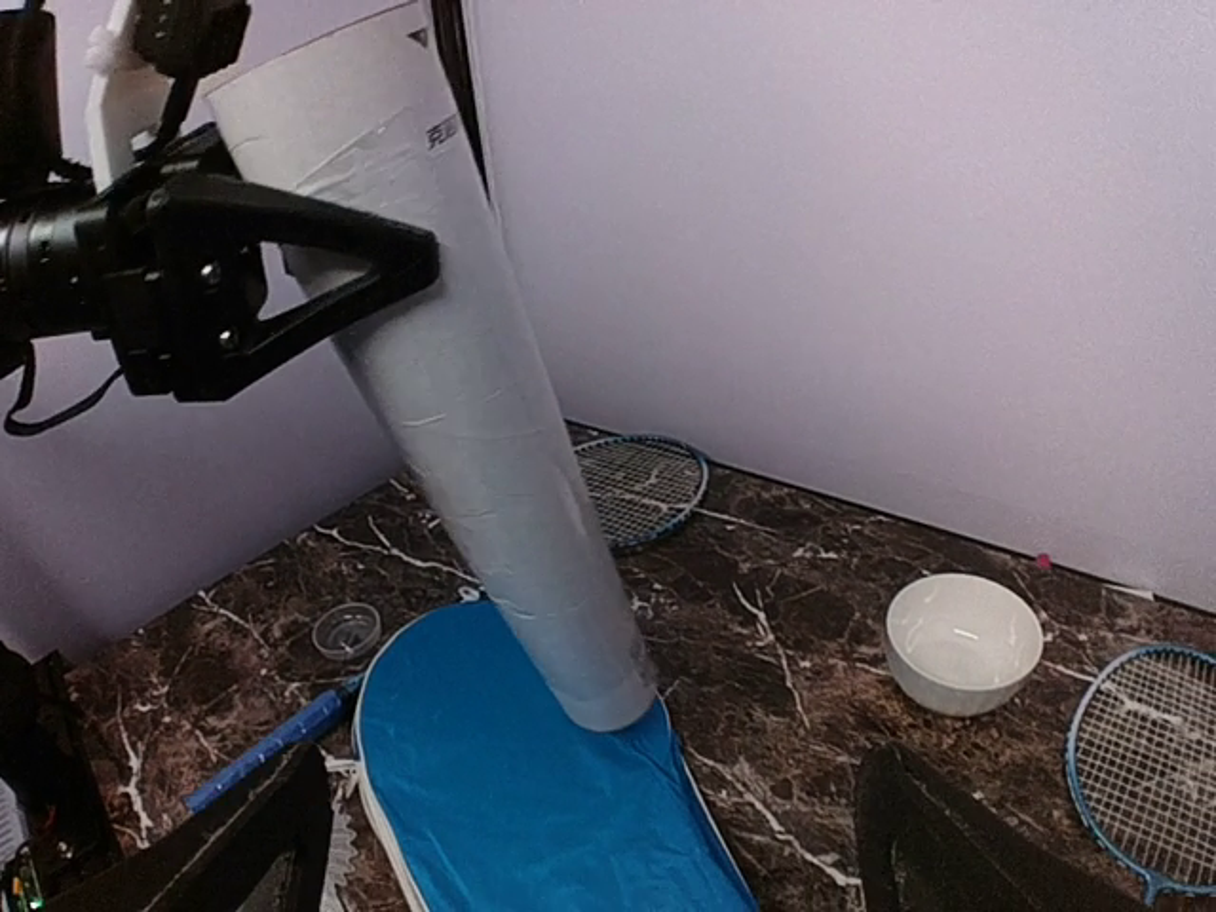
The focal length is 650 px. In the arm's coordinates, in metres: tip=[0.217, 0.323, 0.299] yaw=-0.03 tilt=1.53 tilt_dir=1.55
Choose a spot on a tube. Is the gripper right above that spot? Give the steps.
Tube: pixel (485, 418)
Where the gripper would land: below the picture
Error right in the picture ≈ -0.037 m
Error up in the picture ≈ 0.143 m
Picture right, in the arm's axes = (cos(yaw), sin(yaw)) = (cos(-0.03), sin(-0.03)) = (1.000, -0.030)
Picture up, in the arm's axes = (-sin(yaw), cos(yaw)) = (0.030, 1.000)
Move = error right · picture right + error up · picture up = -0.037 · (1.000, -0.030) + 0.143 · (0.030, 1.000) = (-0.033, 0.144) m
Target = tip + move = (0.217, 0.323) + (-0.033, 0.144) = (0.184, 0.467) m
Distance to move = √((-0.033)² + 0.144²) = 0.148 m
Lined up (within 0.02 m)? 0.148 ≥ 0.02, so no
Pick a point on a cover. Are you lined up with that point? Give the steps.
Cover: pixel (513, 808)
Where the gripper would land: below the picture
Error right in the picture ≈ -0.079 m
Error up in the picture ≈ 0.164 m
Picture right, in the arm's axes = (cos(yaw), sin(yaw)) = (cos(-0.03), sin(-0.03)) = (1.000, -0.030)
Picture up, in the arm's axes = (-sin(yaw), cos(yaw)) = (0.030, 1.000)
Move = error right · picture right + error up · picture up = -0.079 · (1.000, -0.030) + 0.164 · (0.030, 1.000) = (-0.074, 0.166) m
Target = tip + move = (0.217, 0.323) + (-0.074, 0.166) = (0.143, 0.489) m
Distance to move = √((-0.074)² + 0.166²) = 0.182 m
Lined up (within 0.02 m)? 0.182 ≥ 0.02, so no
